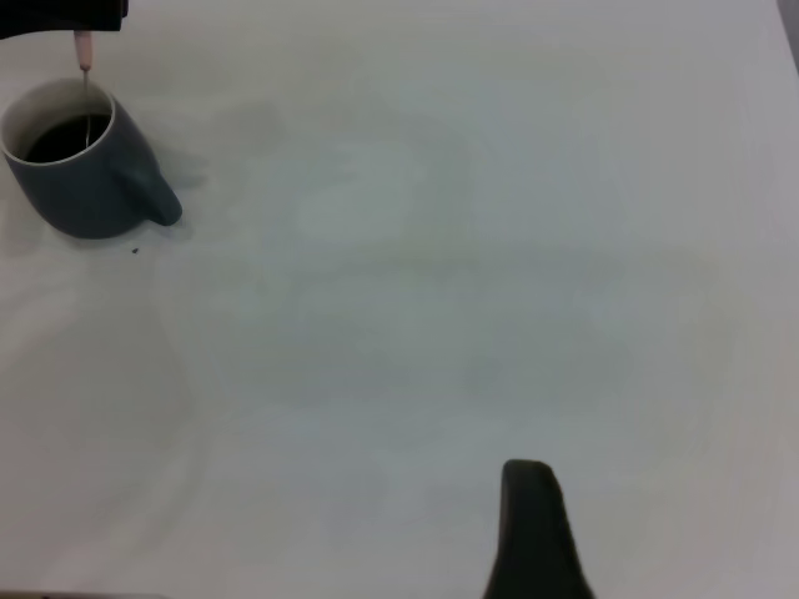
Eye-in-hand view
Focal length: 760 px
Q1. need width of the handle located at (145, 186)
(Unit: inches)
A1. 1.0 in

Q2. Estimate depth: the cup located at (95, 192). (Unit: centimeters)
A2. 47.6 cm

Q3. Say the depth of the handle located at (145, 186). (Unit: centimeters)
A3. 48.3 cm

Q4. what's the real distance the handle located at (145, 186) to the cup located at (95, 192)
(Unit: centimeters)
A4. 3.0 cm

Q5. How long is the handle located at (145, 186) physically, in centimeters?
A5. 4.8 cm

